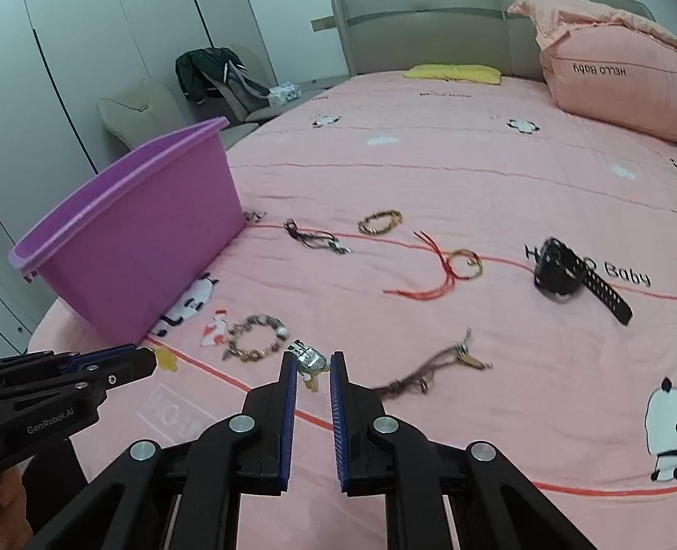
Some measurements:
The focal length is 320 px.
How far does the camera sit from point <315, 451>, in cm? I'd estimate 21.9 centimetres.
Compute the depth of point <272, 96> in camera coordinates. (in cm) I'd say 137.1 centimetres.
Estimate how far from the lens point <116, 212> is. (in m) Its depth is about 0.280 metres.
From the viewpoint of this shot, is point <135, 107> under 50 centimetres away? No
